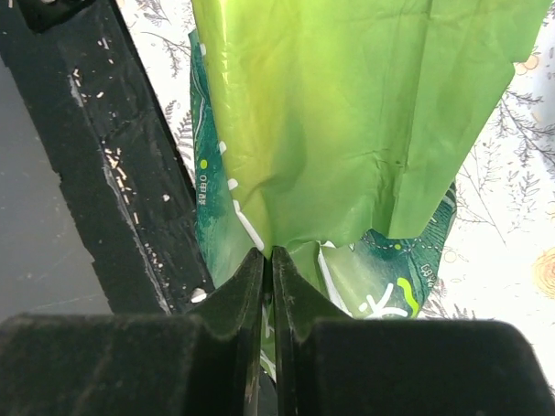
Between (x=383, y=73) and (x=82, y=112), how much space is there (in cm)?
29.6

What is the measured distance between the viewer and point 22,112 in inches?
13.30

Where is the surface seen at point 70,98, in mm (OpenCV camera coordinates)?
(-191, -102, 327)

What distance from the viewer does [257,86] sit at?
0.363ft

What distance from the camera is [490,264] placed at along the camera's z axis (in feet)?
0.881

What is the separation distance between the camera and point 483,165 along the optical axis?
26.5cm

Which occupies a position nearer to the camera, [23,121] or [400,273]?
[400,273]

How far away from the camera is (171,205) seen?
1.038 ft

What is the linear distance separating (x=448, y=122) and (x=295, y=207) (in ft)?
0.217

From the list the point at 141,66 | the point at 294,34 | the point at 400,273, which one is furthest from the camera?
the point at 141,66

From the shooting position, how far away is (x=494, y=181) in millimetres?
264

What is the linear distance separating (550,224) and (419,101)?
0.652ft

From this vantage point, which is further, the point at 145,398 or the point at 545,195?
the point at 545,195

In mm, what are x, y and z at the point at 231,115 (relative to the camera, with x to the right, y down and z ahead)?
(-14, -28, 110)

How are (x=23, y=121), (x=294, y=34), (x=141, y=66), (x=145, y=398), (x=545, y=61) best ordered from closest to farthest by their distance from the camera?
(x=145, y=398) → (x=294, y=34) → (x=545, y=61) → (x=141, y=66) → (x=23, y=121)

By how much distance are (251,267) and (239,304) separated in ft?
0.101

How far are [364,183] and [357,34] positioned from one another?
5.9cm

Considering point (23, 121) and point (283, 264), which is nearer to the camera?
point (283, 264)

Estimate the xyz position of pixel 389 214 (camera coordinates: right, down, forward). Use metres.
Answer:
(0.049, 0.003, 0.157)

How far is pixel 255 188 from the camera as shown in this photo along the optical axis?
12.1 cm

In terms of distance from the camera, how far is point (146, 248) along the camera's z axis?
32.3 centimetres

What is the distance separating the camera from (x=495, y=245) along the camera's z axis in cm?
26.7

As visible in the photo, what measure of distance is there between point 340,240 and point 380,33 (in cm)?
8.3
